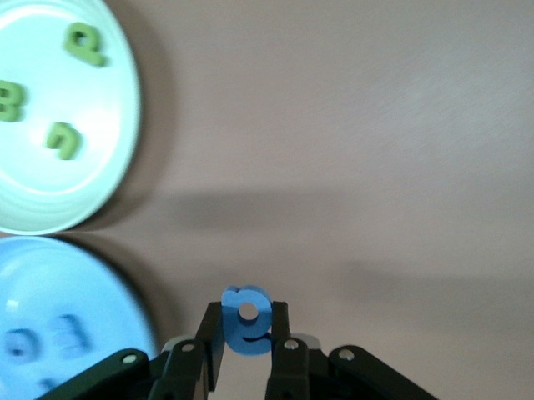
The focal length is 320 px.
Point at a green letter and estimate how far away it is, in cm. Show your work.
Pixel: (82, 42)
Edge pixels: (80, 59), (94, 27)
Span in the image = √((94 − 80)² + (59 − 27)²) = 35 px
Physical span ≈ 2.5 cm
Distance from the camera = focal length × physical span ÷ span in the image = 320 × 2.5 ÷ 35 = 22.9 cm
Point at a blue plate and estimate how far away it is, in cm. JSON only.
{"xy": [69, 314], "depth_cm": 26.7}
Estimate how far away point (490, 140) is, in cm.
20.8
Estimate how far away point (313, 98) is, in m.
0.224
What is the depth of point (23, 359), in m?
0.280
